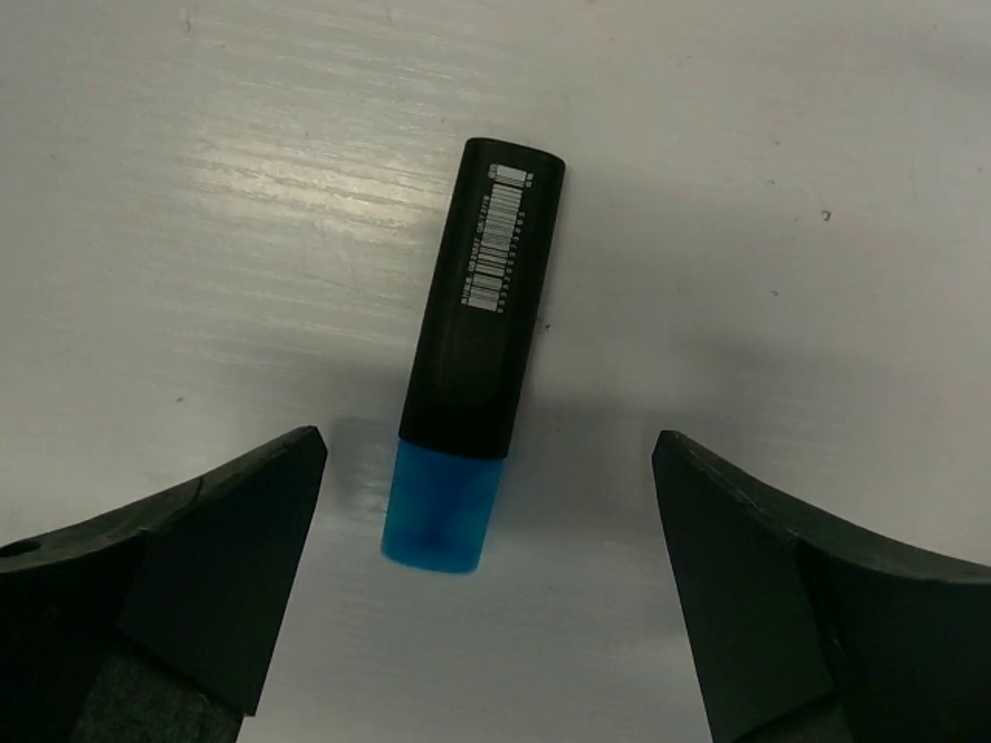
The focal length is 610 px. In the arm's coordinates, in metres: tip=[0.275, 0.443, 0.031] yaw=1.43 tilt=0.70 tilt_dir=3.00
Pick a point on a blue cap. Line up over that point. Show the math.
Blue cap: pixel (443, 511)
Going straight down, the gripper lands at: (485, 445)
Offset right in the image ~ -0.010 m
Offset up in the image ~ -0.017 m
Image right, in the arm's axes = (cos(yaw), sin(yaw)) = (cos(1.43), sin(1.43)) = (0.140, 0.990)
Image up, in the arm's axes = (-sin(yaw), cos(yaw)) = (-0.990, 0.140)
Move = offset right * image right + offset up * image up = -0.010 * (0.140, 0.990) + (-0.017) * (-0.990, 0.140) = (0.015, -0.012) m
Goal = tip + move = (0.275, 0.443) + (0.015, -0.012) = (0.290, 0.431) m
Distance to move = sqrt(0.015**2 + (-0.012)**2) = 0.019 m
Lined up to begin with (within 0.02 m)? 0.019 < 0.02, so yes
